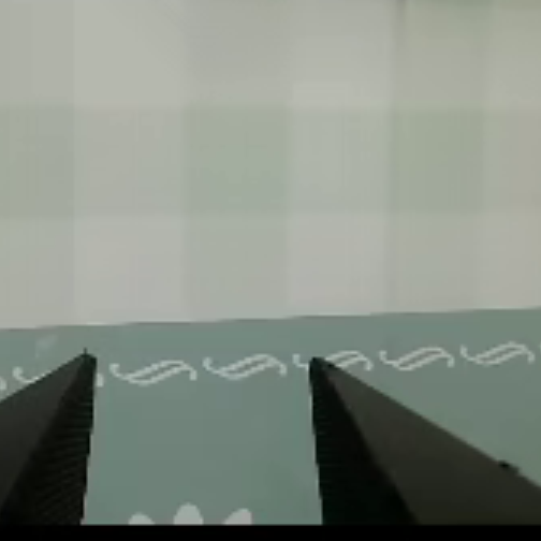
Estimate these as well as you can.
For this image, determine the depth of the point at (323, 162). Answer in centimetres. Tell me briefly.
I'd estimate 29.4 cm.
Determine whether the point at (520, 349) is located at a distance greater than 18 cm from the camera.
yes
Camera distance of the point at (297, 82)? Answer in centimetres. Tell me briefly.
The depth is 28.8 cm.
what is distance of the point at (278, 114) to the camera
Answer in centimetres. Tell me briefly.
The depth is 28.8 cm.
